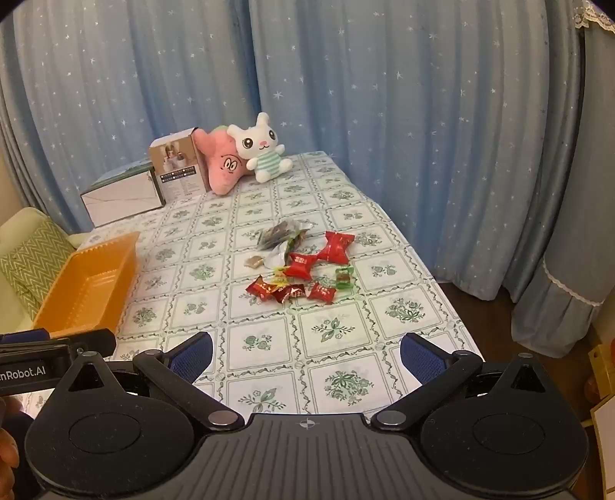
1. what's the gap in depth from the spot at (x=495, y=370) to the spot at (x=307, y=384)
24.5 centimetres.
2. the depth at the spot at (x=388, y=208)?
109.8 centimetres.
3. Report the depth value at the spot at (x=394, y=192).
104.5 centimetres.
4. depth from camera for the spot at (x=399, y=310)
38.2 centimetres.
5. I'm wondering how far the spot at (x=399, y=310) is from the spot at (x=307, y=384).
16.2 centimetres.
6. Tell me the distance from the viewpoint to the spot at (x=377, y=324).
37.1 centimetres.
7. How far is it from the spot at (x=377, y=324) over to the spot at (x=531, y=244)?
113.0 centimetres.
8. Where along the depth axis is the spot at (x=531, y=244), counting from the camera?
100.7 centimetres.
